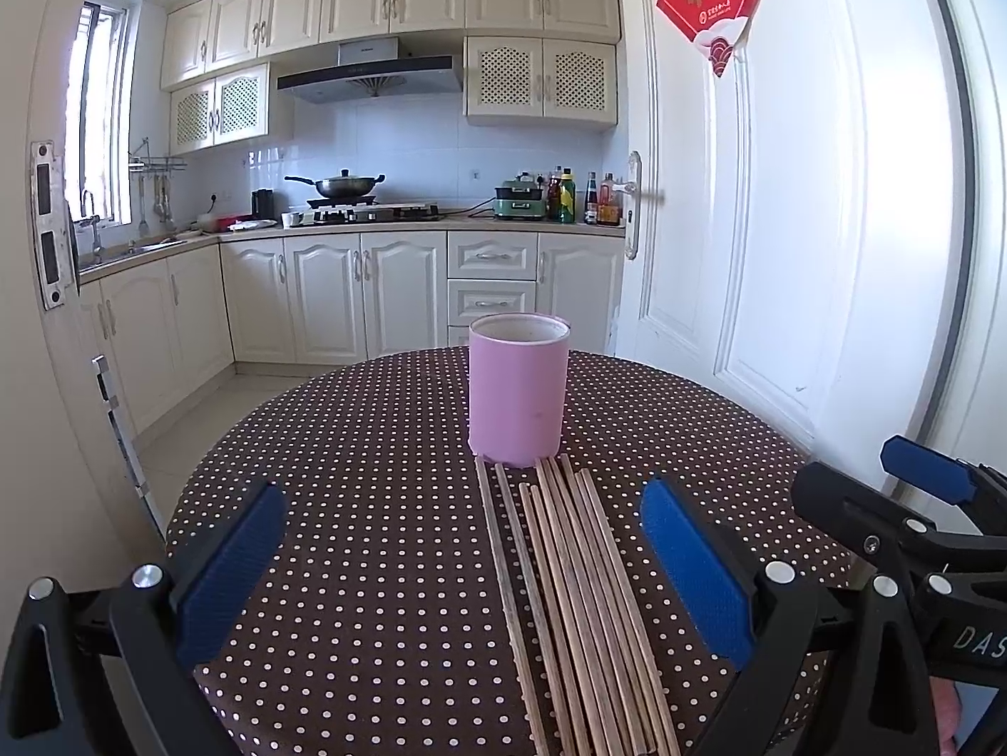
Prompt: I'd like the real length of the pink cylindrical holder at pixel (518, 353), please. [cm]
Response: 11.7 centimeters

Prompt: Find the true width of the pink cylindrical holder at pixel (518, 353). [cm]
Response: 6.8 centimeters

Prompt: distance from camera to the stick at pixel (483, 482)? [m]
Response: 0.298 meters

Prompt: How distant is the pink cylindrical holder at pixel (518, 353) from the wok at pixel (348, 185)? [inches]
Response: 73.4 inches

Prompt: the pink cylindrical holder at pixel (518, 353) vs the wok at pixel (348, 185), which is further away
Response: the wok

